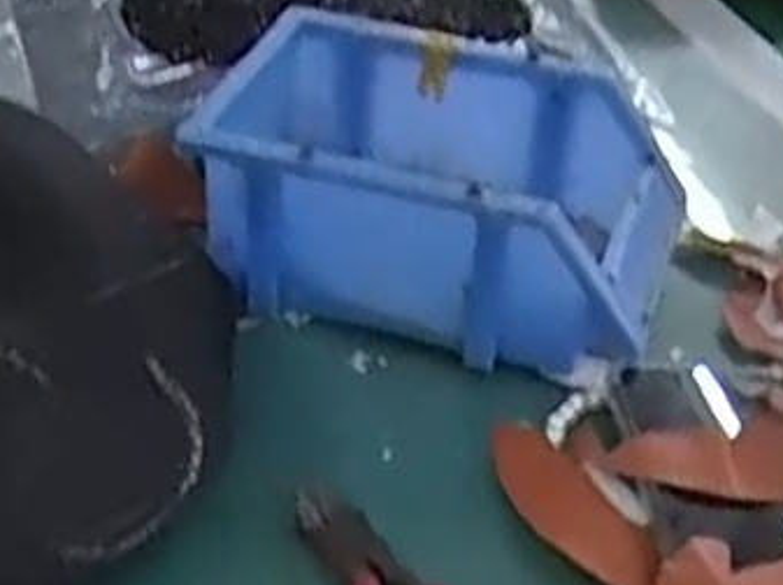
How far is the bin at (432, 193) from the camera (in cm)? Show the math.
Opposite edges: (180, 125), (673, 251)
Physical size ≈ 20.3 cm
Apparent size = √((673 − 180)² + (251 − 125)²) = 509 px
Focal length ≈ 1430 px
Depth = focal length × physical size / apparent size = 1430 × 20.3 / 509 = 57.0 cm
